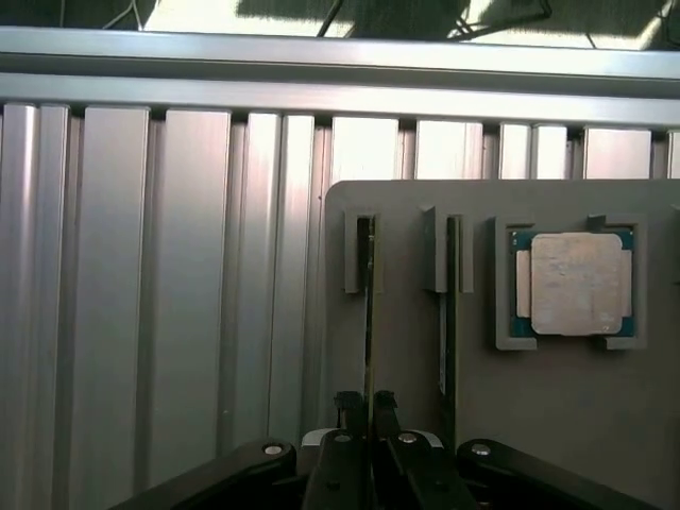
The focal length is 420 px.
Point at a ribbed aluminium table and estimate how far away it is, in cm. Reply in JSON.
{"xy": [160, 298], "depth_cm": 19.9}
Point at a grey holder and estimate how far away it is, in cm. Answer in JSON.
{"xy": [553, 393], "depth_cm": 18.7}
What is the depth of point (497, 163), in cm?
19.9
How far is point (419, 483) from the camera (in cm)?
8.3
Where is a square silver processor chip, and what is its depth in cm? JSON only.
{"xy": [574, 283], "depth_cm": 17.4}
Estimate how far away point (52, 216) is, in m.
0.201
